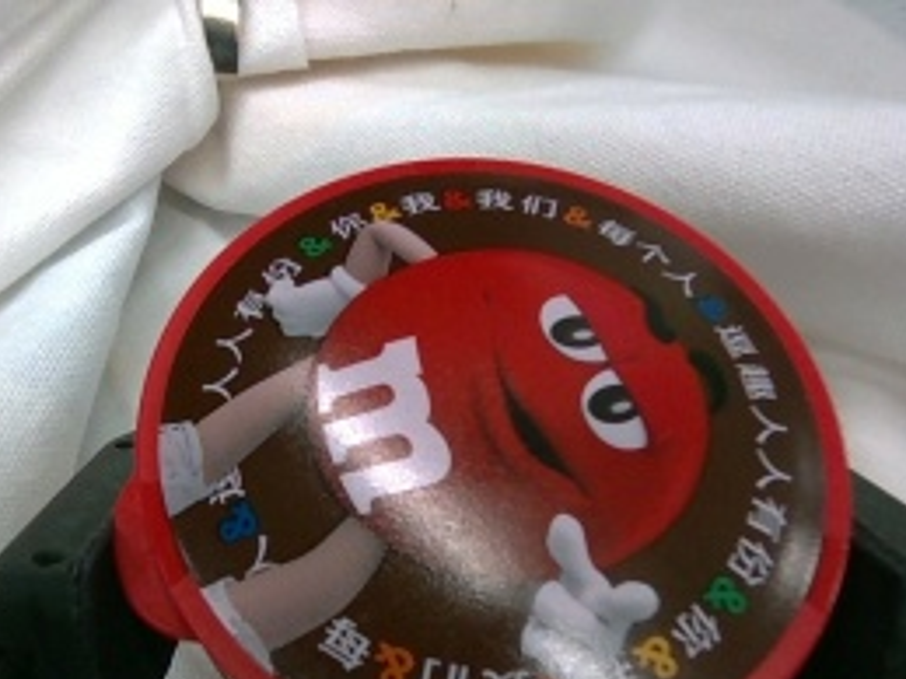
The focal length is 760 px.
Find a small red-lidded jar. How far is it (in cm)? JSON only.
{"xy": [484, 516], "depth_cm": 6.5}
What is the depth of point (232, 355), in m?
0.07
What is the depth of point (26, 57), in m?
0.14
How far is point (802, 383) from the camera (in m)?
0.07
